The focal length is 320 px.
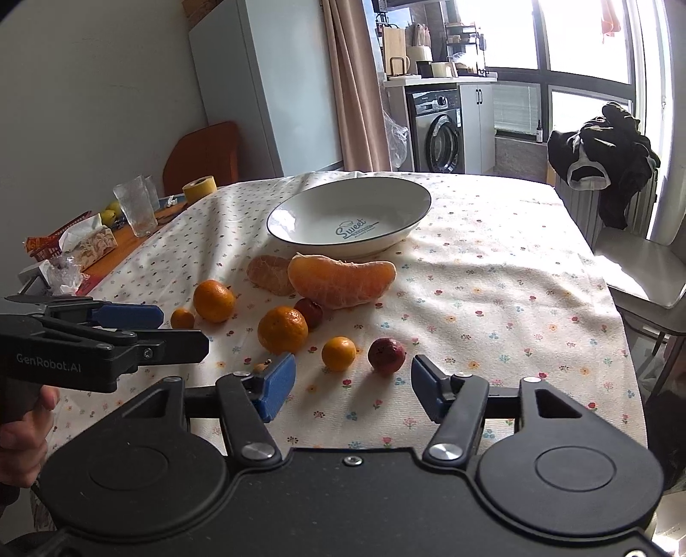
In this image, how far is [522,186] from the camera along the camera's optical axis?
18.29 inches

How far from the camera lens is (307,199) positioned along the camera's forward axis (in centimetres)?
45.4

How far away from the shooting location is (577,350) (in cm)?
19.9

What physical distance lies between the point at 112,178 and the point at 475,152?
7.793 ft

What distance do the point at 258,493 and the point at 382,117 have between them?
1514 millimetres

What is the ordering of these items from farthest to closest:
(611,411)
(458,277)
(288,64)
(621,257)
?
(288,64)
(621,257)
(458,277)
(611,411)

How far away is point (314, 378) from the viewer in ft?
0.755

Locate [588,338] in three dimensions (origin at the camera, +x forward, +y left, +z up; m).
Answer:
(0.204, -0.192, -0.045)

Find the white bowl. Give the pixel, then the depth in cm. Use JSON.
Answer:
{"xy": [300, 206], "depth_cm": 44.4}

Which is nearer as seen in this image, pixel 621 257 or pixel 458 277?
pixel 458 277

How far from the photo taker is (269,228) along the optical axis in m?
0.369

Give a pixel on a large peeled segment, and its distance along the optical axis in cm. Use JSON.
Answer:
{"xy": [341, 281], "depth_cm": 27.4}

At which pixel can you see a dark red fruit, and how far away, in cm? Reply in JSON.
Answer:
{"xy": [386, 356], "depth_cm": 21.4}

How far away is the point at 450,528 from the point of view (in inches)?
1.44

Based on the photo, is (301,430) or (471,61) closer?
(301,430)

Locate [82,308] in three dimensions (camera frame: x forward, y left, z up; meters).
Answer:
(0.170, 0.196, -0.019)

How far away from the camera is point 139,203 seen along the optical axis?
55.6 cm

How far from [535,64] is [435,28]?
3.089 ft

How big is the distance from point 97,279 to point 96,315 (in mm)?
390

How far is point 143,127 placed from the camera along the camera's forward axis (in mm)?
1094

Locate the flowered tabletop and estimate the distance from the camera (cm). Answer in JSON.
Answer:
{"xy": [493, 257], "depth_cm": 31.3}
